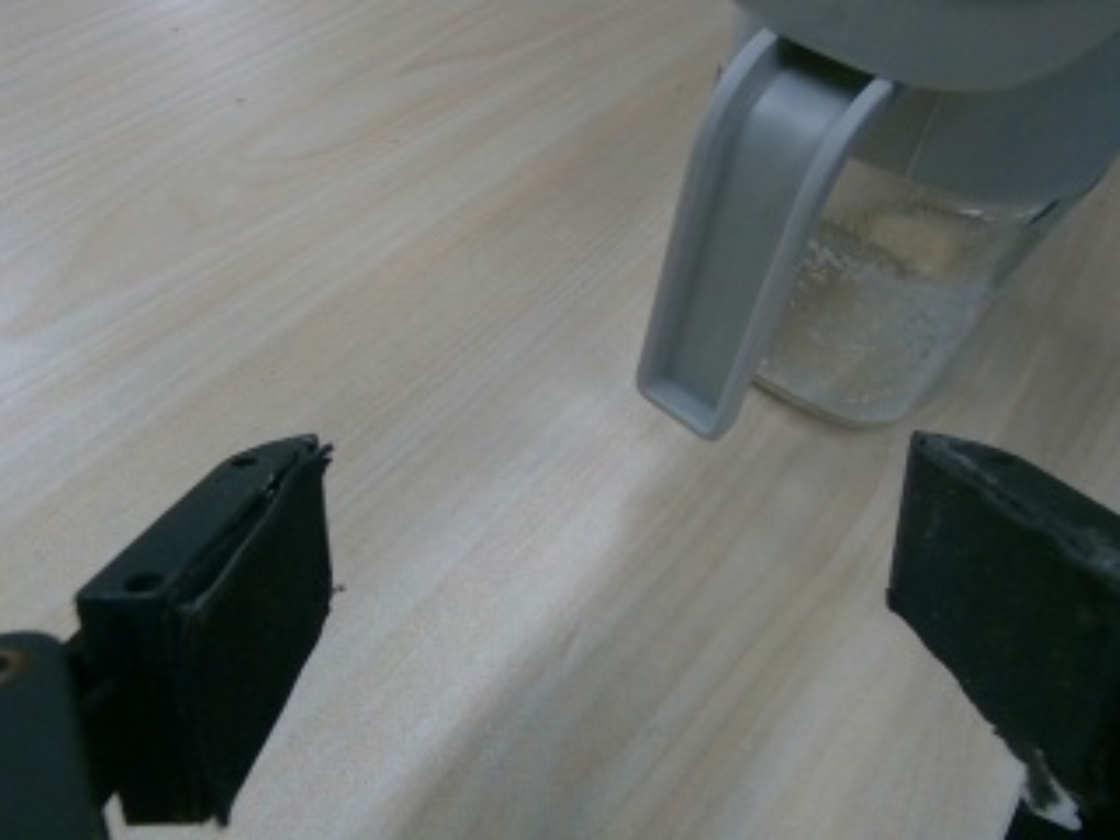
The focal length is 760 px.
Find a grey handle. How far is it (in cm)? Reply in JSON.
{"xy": [792, 110], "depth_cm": 11.4}
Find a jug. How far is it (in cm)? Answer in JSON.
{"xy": [922, 120], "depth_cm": 12.3}
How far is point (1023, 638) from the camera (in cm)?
7.6
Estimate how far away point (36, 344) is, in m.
0.193
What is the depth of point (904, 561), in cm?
9.6
